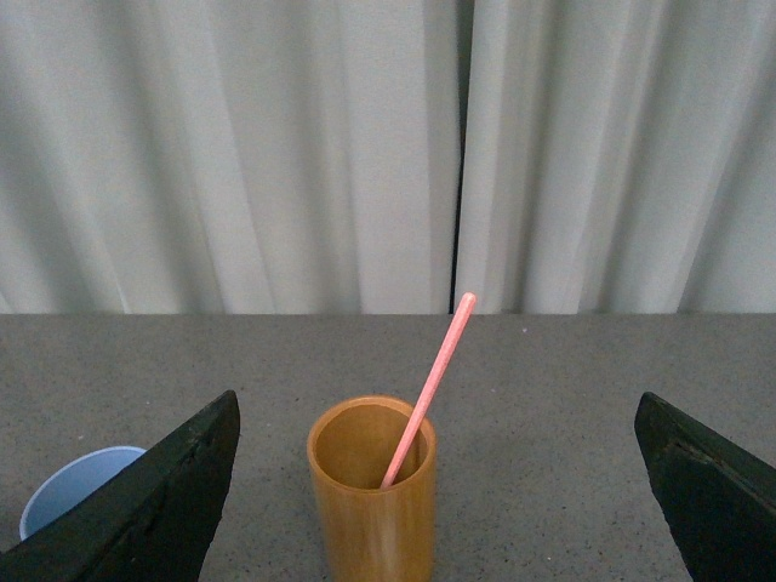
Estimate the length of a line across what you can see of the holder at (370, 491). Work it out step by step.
Physical size ≈ 7.4 cm
Opposite edges: (314, 488), (434, 488)
Size in pixels = 434 - 314 = 120 px
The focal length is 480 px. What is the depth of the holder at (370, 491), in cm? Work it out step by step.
Depth = focal length × physical size / size in pixels = 480 × 7.4 / 120 = 29.6 cm
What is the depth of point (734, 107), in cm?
51.1
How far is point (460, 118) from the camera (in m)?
0.56
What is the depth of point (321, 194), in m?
0.62
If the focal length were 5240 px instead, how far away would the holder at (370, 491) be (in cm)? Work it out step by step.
Depth = focal length × physical size / size in pixels = 5240 × 7.4 / 120 = 323.1 cm
